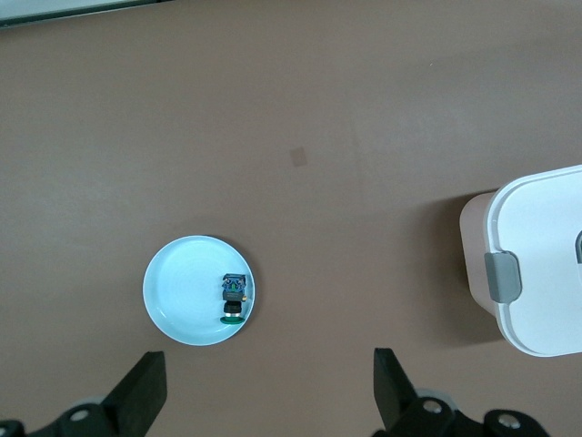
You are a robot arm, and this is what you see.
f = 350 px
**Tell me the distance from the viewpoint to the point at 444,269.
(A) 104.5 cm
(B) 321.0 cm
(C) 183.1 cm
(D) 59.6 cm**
(D) 59.6 cm

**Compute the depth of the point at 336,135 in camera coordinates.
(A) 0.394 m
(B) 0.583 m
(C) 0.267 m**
(B) 0.583 m

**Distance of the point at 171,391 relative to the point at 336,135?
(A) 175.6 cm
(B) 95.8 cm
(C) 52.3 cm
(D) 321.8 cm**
(C) 52.3 cm

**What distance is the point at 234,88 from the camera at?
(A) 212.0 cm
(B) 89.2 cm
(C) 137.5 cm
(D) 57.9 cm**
(D) 57.9 cm

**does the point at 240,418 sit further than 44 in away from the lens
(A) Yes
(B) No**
(B) No

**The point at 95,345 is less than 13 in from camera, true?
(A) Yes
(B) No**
(B) No

